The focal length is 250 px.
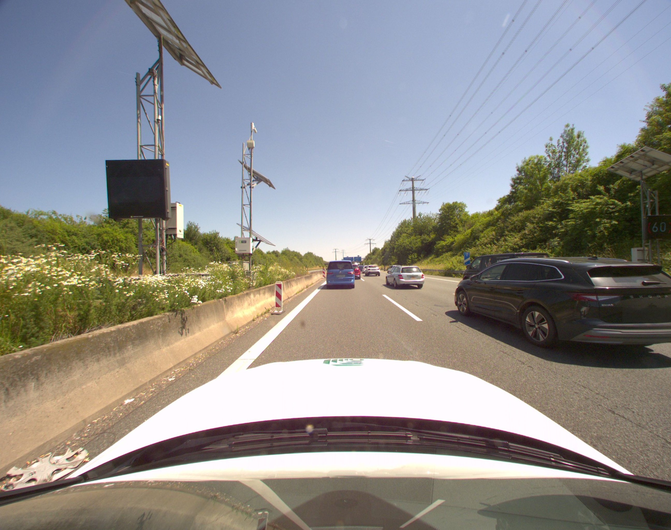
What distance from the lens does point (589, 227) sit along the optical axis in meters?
17.6

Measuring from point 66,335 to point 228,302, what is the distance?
3069mm

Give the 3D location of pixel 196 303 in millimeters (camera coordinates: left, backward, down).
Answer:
(2467, -4308, 670)

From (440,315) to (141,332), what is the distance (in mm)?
6913

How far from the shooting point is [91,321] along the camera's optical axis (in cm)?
351

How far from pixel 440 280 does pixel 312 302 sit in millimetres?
16704

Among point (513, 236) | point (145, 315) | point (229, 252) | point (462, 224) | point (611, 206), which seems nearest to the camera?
point (145, 315)

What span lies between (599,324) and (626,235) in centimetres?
1970

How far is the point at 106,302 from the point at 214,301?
1875mm

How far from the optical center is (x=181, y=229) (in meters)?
5.67

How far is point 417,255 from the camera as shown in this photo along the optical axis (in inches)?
2258

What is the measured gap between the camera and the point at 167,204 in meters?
4.88

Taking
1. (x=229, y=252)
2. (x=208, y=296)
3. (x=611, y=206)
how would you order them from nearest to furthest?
(x=208, y=296), (x=611, y=206), (x=229, y=252)

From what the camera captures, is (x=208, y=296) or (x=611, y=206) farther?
(x=611, y=206)

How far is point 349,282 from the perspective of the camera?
52.7 feet

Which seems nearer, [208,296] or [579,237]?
[208,296]

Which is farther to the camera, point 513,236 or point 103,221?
point 103,221

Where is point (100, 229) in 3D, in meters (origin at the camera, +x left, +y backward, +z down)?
(27.88, -29.16, -3.90)

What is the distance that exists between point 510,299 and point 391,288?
10724 mm

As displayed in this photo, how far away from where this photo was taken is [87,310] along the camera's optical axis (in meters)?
3.24

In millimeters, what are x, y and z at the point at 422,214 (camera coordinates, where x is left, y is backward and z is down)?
(-22062, -66948, -12827)

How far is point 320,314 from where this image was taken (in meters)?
7.88

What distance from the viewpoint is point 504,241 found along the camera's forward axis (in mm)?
27094
